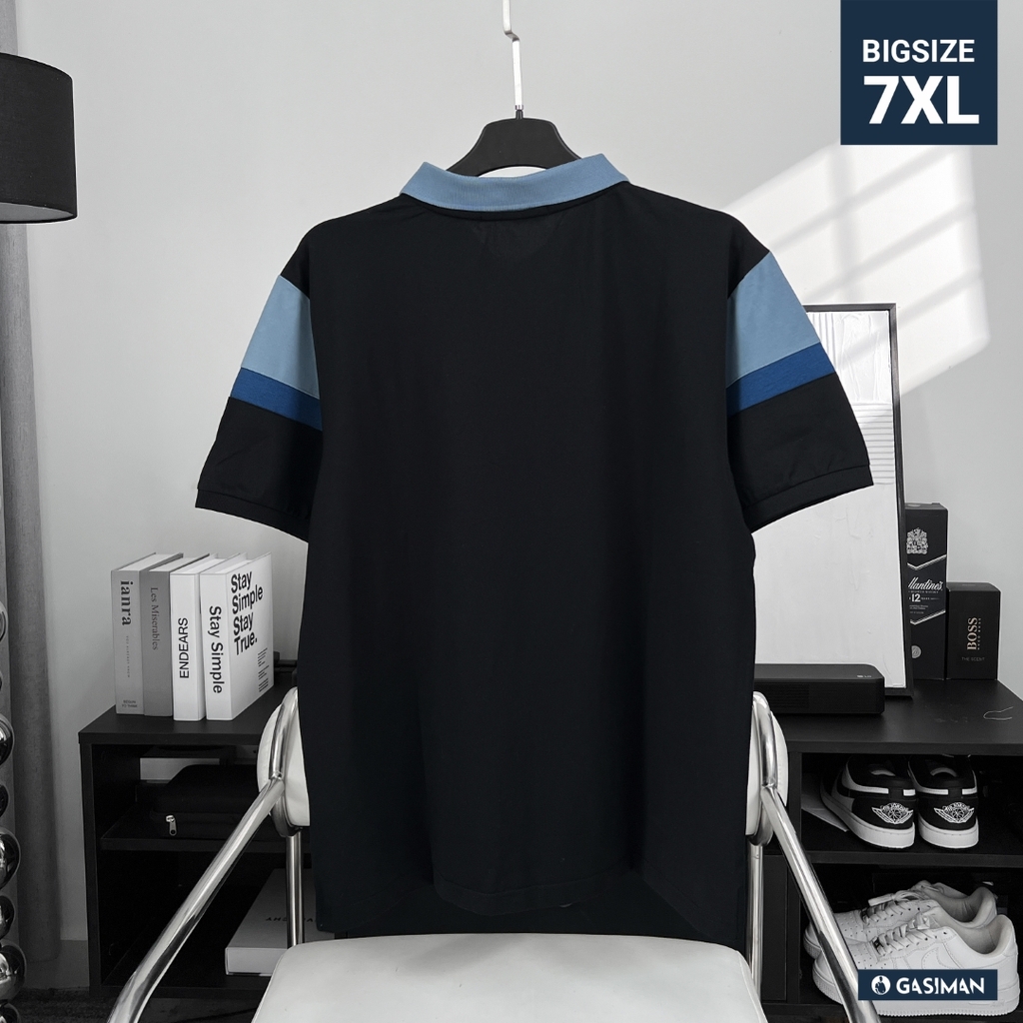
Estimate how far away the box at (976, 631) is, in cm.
172.1
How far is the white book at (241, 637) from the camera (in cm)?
156.6
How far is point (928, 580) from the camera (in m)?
1.684
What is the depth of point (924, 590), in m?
1.684
